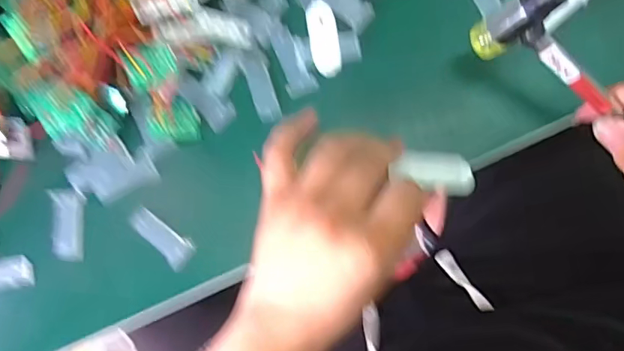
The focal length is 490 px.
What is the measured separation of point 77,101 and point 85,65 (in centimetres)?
2.6

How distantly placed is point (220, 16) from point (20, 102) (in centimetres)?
16.3

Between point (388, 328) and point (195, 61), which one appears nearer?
point (195, 61)

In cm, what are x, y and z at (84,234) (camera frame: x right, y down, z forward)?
(-17.0, 4.4, 37.1)

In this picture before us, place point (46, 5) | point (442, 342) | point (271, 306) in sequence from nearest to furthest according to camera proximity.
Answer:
point (271, 306)
point (46, 5)
point (442, 342)

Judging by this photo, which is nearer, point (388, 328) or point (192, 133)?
point (192, 133)

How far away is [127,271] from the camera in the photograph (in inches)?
14.62

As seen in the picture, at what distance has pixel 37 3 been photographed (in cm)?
35.9

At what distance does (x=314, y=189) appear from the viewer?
301 mm

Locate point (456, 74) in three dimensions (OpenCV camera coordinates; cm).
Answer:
(11.1, -7.7, 37.4)

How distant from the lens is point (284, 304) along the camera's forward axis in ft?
1.00

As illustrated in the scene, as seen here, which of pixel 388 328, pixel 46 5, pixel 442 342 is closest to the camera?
pixel 46 5

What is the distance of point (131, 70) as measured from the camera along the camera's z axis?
14.10 inches

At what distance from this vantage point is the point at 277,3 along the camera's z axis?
0.37 m

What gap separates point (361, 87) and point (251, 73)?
0.272 ft

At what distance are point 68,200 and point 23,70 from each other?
0.10m

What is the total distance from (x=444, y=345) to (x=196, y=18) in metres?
0.33

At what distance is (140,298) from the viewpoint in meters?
0.38

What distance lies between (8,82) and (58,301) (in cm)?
16.8

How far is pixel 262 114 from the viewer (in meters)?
0.36

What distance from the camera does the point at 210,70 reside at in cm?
36.4

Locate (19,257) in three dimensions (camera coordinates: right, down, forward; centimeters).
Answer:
(-21.7, 6.1, 36.9)

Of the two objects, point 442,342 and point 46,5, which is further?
point 442,342
